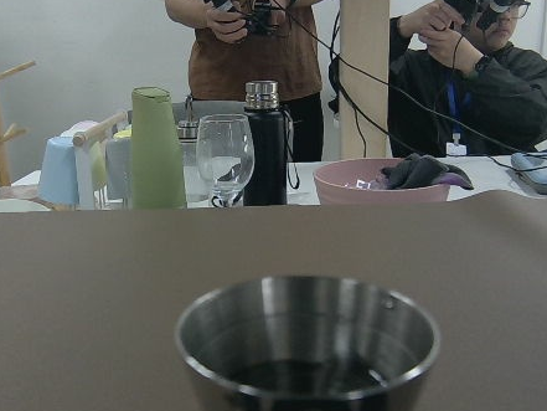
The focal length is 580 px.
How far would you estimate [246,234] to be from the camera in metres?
0.584

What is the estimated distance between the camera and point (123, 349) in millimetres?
377

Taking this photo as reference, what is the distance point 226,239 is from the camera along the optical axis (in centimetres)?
57.0

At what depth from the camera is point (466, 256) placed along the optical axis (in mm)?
513

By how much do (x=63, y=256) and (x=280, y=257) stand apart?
0.205 metres

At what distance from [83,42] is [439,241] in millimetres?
2214

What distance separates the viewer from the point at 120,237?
0.582 m

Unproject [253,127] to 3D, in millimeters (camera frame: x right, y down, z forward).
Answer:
(-30, -116, 854)

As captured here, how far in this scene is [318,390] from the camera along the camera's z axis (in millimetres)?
204

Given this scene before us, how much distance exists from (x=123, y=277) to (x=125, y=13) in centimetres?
213.8

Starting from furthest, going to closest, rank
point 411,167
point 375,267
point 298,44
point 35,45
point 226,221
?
1. point 35,45
2. point 298,44
3. point 411,167
4. point 226,221
5. point 375,267

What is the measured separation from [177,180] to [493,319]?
0.440 m

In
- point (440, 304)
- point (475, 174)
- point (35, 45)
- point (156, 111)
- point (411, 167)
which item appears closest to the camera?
point (440, 304)

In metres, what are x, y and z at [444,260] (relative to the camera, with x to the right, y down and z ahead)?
(0.148, 0.047, 0.505)

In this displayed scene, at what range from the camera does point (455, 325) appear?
0.397 meters

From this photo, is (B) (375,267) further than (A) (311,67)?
No

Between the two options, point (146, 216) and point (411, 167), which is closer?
point (146, 216)

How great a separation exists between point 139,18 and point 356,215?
203.5cm

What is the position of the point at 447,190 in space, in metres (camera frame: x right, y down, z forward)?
(0.231, -0.020, 0.778)

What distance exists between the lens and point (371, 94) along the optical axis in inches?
48.44

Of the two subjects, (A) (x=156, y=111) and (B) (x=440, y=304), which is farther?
(A) (x=156, y=111)

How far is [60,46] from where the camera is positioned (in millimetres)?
2412

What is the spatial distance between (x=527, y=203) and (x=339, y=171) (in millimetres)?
314
